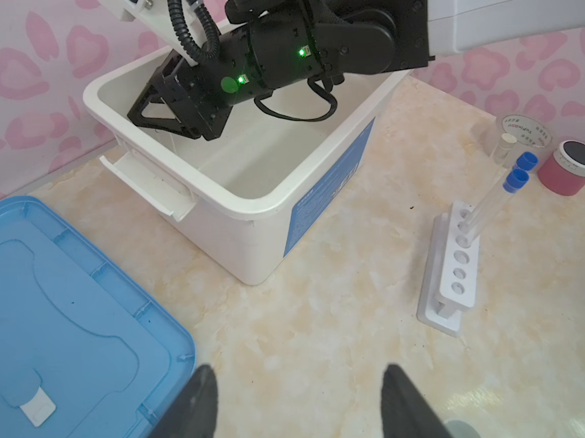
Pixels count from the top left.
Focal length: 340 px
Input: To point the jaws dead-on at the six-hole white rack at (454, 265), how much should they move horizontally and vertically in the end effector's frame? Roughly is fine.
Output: 18 centimetres right, then 16 centimetres down.
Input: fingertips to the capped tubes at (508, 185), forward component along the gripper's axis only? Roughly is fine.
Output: ~22 centimetres.
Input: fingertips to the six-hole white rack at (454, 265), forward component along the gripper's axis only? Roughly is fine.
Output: ~24 centimetres.
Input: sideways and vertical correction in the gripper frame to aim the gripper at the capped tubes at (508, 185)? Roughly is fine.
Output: 20 centimetres right, then 5 centimetres down.
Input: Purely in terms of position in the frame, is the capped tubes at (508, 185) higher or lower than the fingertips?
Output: Higher.
